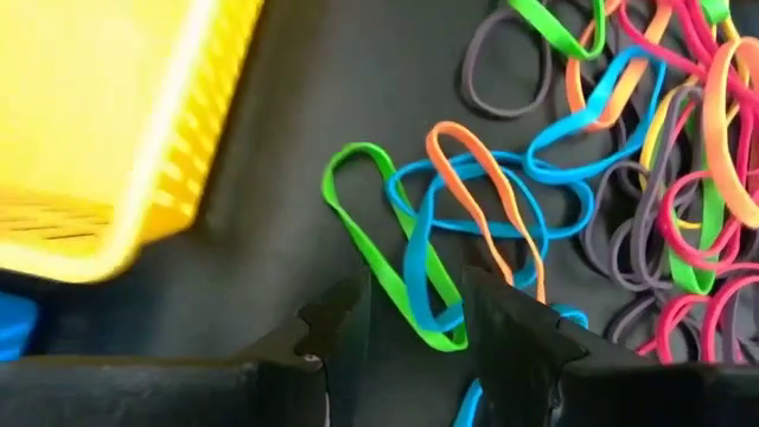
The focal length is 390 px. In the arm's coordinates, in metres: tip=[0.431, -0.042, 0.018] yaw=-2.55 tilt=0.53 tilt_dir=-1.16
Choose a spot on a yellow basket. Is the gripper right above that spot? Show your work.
Yellow basket: pixel (120, 69)
Spot straight below the gripper: (413, 284)
Error right in the image ≈ -0.099 m
Error up in the image ≈ 0.074 m
Image right, in the arm's axes = (cos(yaw), sin(yaw)) = (cos(-2.55), sin(-2.55)) = (-0.830, -0.558)
Image up, in the arm's axes = (-sin(yaw), cos(yaw)) = (0.558, -0.830)
Move = error right × image right + error up × image up = -0.099 × (-0.830, -0.558) + 0.074 × (0.558, -0.830) = (0.123, -0.006) m
Target = tip + move = (0.431, -0.042) + (0.123, -0.006) = (0.554, -0.048) m
Distance to move = √(0.123² + (-0.006)²) = 0.123 m
Lined up (within 0.02 m)? 0.123 ≥ 0.02, so no
